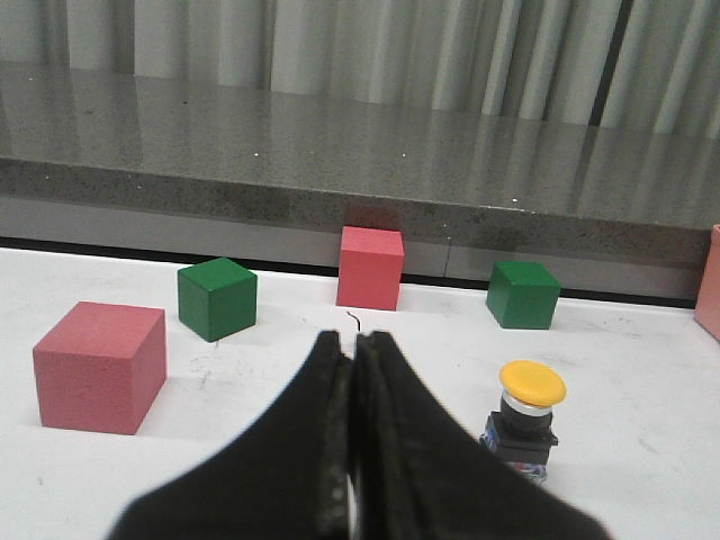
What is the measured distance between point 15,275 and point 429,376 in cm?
39.7

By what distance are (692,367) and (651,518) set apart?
0.213 meters

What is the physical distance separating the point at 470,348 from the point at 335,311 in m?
0.130

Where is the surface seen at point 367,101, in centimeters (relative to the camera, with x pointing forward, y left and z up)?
(114.8, -1.3, 29.8)

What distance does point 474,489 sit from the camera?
0.064 metres

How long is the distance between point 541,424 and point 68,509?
10.56 inches

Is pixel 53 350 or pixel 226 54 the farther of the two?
pixel 226 54

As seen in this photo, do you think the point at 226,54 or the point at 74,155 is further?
the point at 226,54

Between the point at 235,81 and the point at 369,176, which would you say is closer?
the point at 369,176

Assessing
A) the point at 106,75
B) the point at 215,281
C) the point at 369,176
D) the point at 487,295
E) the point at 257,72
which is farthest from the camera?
the point at 257,72

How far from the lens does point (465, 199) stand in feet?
1.896

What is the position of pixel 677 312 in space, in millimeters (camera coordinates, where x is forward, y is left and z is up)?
(598, -340, -72)

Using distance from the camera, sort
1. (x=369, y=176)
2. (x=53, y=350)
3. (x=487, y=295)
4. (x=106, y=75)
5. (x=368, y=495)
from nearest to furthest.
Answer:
(x=368, y=495) → (x=53, y=350) → (x=487, y=295) → (x=369, y=176) → (x=106, y=75)

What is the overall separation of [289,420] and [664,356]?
526 mm

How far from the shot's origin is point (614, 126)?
46.33 inches

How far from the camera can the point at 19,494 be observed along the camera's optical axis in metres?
0.304

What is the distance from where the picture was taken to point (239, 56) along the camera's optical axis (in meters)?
1.126

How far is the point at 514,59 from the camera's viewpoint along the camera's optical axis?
1.112 meters

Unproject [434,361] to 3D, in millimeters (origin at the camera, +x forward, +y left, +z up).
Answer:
(466, -62, -98)

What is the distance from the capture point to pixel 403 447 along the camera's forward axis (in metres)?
0.074

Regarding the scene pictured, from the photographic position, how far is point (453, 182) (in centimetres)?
63.2

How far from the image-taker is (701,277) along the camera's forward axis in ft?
1.971

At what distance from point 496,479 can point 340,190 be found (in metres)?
0.503
